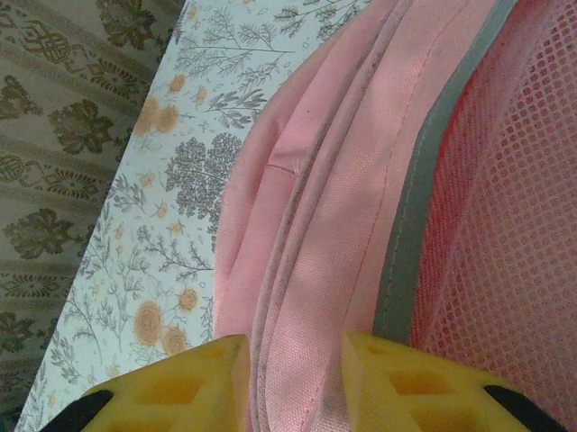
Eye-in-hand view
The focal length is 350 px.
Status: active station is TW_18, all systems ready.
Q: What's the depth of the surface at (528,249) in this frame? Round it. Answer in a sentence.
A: The surface at (528,249) sits about 12 cm away.
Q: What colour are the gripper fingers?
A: Yellow with black parts
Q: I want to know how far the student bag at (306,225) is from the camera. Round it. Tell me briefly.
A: About 13 cm.
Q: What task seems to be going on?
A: Handling a fabric bag
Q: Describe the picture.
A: A yellow gripper is over a pink fabric bag with mesh and grey trim, lying on a white surface with a floral print, with patterned fabric at the left.
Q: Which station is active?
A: The active station is TW_18.
